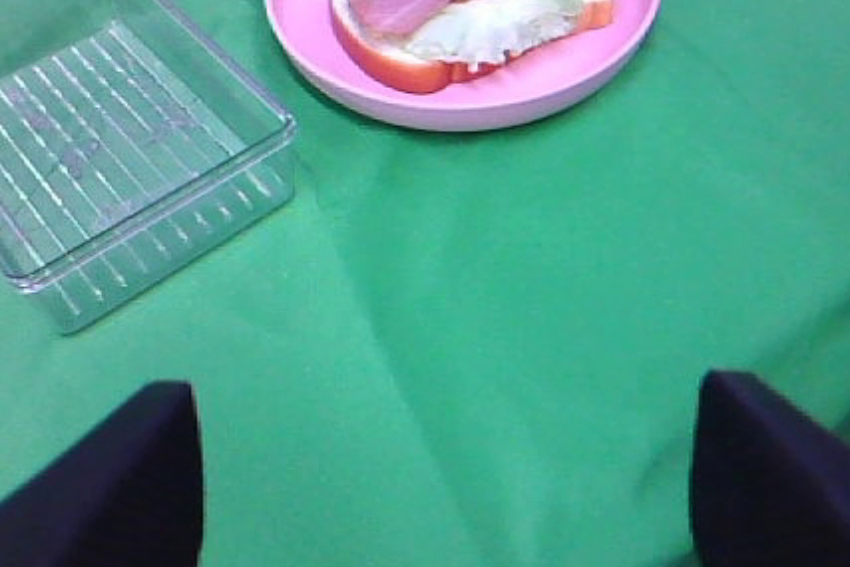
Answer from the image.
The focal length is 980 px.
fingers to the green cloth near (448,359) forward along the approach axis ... 25.3 cm.
